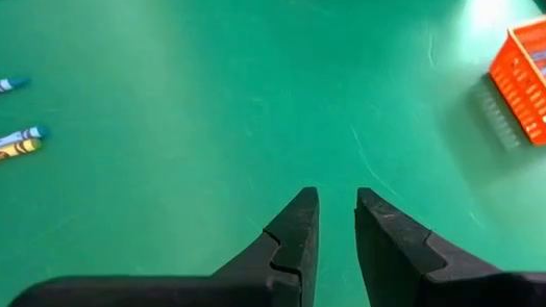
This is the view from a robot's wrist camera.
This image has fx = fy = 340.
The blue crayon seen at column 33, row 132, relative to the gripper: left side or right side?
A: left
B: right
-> A: left
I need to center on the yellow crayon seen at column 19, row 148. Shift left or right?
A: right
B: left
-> B: left
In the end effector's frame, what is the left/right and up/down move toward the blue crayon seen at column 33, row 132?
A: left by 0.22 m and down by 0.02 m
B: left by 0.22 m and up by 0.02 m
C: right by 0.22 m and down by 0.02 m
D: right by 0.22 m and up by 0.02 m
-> A: left by 0.22 m and down by 0.02 m
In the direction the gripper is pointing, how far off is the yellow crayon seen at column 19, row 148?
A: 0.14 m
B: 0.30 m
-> A: 0.14 m
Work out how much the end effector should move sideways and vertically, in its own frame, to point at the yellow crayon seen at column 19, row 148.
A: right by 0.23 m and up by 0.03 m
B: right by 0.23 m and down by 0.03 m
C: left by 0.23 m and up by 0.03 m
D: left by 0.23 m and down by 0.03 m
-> D: left by 0.23 m and down by 0.03 m
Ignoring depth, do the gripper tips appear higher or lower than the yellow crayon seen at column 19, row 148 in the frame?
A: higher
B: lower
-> B: lower
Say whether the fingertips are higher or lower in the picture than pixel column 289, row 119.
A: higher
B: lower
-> B: lower
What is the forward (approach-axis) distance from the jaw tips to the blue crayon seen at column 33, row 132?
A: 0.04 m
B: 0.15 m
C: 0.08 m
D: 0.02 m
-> B: 0.15 m
